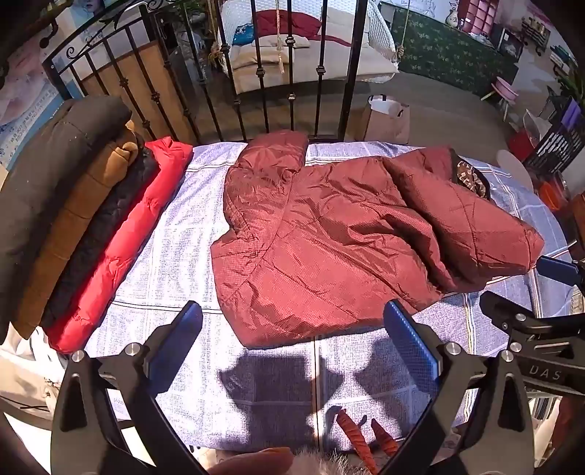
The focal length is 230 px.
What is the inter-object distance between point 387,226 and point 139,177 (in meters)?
0.419

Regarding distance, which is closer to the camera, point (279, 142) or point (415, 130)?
point (279, 142)

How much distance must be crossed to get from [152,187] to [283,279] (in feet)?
1.077

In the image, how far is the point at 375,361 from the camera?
0.979 feet

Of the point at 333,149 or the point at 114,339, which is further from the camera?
the point at 333,149

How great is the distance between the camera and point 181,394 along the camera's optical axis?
27.3 centimetres

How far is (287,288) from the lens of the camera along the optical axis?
0.244 m

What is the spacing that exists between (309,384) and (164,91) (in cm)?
109.6

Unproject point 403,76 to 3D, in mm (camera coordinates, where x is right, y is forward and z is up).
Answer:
(1131, 1627, 1630)

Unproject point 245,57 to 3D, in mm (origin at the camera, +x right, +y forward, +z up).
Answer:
(-258, 939, 1008)

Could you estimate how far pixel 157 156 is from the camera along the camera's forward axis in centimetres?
38.8

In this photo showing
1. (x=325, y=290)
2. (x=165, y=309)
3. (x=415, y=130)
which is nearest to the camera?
(x=325, y=290)

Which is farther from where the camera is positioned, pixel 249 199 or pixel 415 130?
pixel 415 130

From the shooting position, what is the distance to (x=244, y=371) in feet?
0.979

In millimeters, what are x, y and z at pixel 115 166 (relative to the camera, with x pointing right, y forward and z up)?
(-279, 262, 114)

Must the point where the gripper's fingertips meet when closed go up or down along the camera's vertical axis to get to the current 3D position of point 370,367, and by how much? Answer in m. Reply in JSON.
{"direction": "down", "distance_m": 0.168}

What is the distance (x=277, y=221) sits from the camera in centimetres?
27.7

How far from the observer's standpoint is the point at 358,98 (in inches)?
54.36

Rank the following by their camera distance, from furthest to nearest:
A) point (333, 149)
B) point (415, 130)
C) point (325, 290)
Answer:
1. point (415, 130)
2. point (333, 149)
3. point (325, 290)

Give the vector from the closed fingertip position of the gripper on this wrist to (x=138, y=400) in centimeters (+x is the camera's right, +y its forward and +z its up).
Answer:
(-4.8, -8.6, -1.7)

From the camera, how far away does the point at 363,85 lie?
4.862 feet

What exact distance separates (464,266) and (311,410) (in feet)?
0.990

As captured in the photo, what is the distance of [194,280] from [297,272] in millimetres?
214

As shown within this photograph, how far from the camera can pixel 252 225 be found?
272 millimetres

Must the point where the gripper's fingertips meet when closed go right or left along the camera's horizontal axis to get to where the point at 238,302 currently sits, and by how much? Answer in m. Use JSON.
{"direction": "left", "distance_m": 0.060}

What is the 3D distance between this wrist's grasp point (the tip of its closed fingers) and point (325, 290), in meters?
0.119

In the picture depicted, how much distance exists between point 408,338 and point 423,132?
162.9 cm
